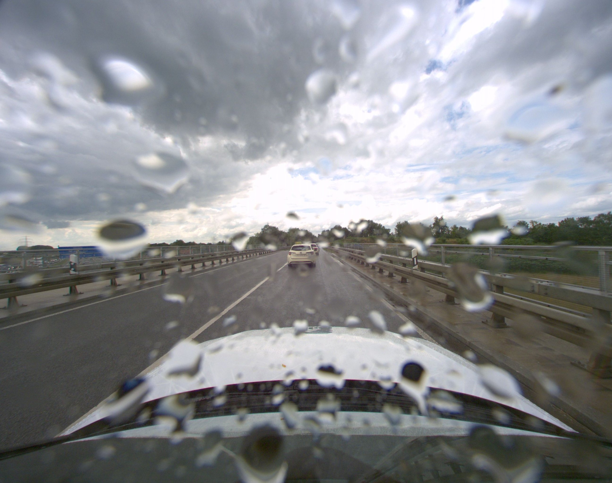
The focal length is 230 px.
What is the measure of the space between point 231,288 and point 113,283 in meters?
4.32

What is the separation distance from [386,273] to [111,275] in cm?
1023

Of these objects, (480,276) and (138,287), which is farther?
(138,287)

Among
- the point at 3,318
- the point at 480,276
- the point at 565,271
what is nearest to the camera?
the point at 480,276

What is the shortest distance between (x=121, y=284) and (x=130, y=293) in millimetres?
1577

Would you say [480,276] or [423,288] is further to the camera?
[423,288]

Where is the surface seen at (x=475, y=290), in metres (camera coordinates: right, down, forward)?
(2.75, 0.82, 3.81)

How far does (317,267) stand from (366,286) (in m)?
6.08

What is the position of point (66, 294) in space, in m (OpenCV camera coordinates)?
(-7.18, 1.59, 6.74)

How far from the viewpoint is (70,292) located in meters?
7.06

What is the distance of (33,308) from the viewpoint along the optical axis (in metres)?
5.30

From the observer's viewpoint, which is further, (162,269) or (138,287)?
(162,269)

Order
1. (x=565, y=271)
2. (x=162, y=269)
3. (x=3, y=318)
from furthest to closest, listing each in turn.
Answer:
1. (x=565, y=271)
2. (x=162, y=269)
3. (x=3, y=318)

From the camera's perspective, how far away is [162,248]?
1556cm

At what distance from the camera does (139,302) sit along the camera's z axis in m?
6.02

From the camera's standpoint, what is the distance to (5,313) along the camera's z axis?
5.00m

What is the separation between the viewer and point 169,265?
10.9m

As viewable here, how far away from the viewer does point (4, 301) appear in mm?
5991

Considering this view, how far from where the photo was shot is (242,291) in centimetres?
723

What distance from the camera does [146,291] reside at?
7.35 metres

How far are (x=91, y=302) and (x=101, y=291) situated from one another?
1.21 meters

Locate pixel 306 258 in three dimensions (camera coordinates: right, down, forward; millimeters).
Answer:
(-242, 1062, 13754)

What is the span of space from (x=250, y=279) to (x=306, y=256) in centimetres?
449
